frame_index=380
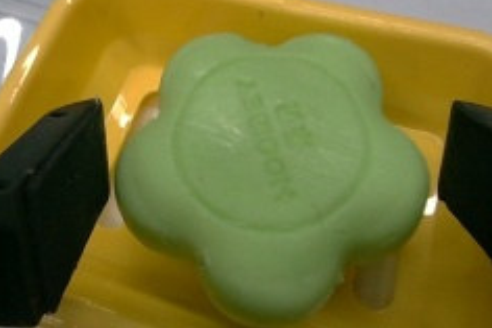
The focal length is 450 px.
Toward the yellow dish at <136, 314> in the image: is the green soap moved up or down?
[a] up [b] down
b
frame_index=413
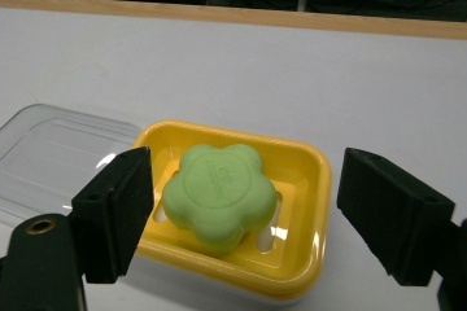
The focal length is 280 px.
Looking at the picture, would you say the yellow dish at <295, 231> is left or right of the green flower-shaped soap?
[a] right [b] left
a
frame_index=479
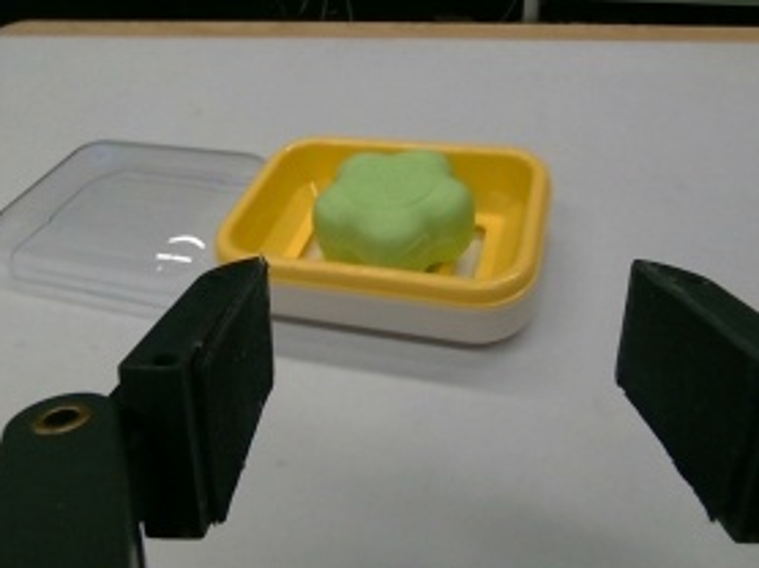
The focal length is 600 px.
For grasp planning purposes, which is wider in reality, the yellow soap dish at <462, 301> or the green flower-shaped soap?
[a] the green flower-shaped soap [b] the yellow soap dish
b
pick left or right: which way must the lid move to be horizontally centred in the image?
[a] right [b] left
a
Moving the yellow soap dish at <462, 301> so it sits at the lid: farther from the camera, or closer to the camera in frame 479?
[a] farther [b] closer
a
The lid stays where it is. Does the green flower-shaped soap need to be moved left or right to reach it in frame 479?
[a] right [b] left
b
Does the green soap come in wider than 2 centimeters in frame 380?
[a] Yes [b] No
a
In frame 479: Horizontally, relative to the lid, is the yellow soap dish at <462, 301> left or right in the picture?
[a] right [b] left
a
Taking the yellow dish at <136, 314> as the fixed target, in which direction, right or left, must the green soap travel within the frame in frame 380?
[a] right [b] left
b
